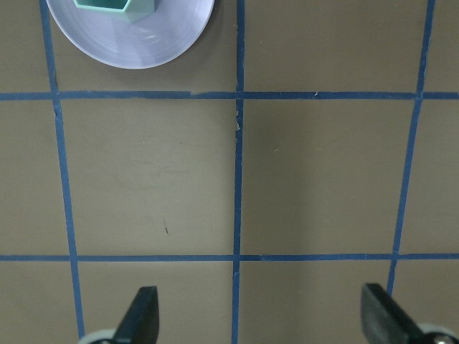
The plate near (x=135, y=44): left or right of the hand? Tell me briefly. From what I can see, left.
Need the vertical delta between the gripper's pointing axis and the plate near (x=135, y=44) in end-effector coordinates. Answer in cm. Tell me briefly. Offset is 18.9 cm up.
Ignoring left-right and up-down, how far ahead of the fingers along the approach axis is the plate near (x=135, y=44), in cm? Tell me briefly. Approx. 27.7 cm.
